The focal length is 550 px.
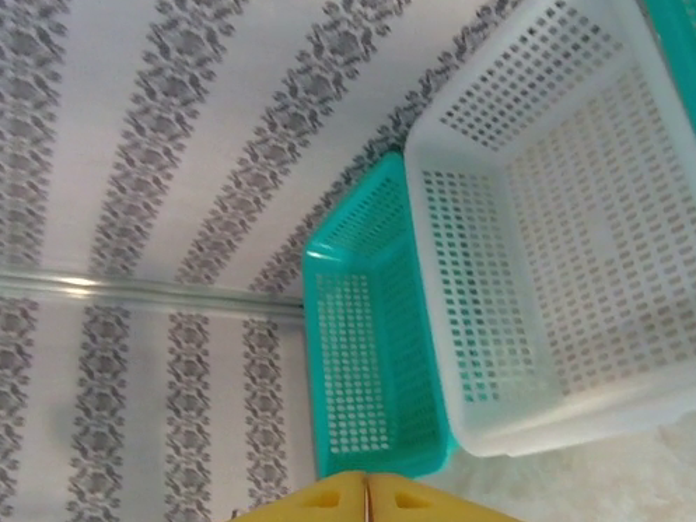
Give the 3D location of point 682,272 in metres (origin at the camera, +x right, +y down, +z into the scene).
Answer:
(0.258, 0.009, 0.416)

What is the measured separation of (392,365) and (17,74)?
21.15 inches

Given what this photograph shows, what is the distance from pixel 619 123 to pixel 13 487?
85.6cm

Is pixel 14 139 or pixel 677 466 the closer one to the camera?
pixel 677 466

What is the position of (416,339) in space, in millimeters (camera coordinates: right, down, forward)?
(89, 101, 705)

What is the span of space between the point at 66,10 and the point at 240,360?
0.634 m

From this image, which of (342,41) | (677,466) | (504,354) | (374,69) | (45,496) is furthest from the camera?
(45,496)

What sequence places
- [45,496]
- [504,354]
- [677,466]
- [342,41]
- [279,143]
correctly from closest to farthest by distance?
[677,466] < [504,354] < [342,41] < [279,143] < [45,496]

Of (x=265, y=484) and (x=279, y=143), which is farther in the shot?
(x=265, y=484)

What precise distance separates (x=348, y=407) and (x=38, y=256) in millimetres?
517

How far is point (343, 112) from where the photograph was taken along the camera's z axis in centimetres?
63.5

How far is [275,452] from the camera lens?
0.937 m

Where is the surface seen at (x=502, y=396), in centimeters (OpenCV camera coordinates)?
(14.1, 12.4, 49.3)

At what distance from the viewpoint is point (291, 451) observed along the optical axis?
3.123 feet

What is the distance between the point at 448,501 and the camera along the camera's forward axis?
3.02 inches

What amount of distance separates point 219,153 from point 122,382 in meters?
0.428

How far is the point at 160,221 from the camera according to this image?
78.7cm

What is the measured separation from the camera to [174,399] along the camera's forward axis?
2.938ft

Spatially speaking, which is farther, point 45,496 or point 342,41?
point 45,496

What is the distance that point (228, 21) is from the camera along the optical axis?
51.7 centimetres

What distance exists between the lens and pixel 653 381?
1.398 ft

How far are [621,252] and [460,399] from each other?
18.7 centimetres

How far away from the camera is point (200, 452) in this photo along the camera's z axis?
2.883 ft
